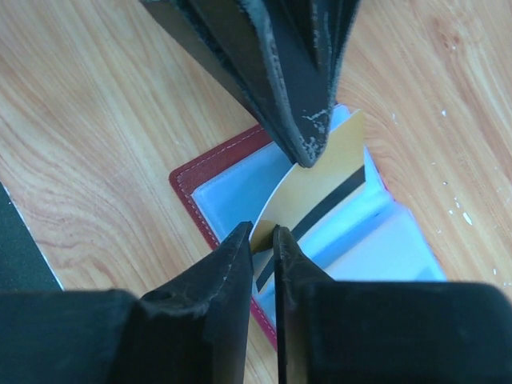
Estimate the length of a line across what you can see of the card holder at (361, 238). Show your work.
True span ≈ 12.8 cm
Edges: (175, 188), (412, 216)
Apparent span = √((412 − 175)² + (216 − 188)²) = 239 px
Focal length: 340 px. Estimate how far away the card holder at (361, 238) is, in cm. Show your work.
Distance = focal length × true span ÷ apparent span = 340 × 12.8 ÷ 239 = 18.2 cm
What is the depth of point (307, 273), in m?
0.090
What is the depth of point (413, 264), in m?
0.185
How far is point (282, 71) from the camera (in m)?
0.104
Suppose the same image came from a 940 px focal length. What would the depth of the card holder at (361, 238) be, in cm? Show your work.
Distance = focal length × true span ÷ apparent span = 940 × 12.8 ÷ 239 = 50.3 cm
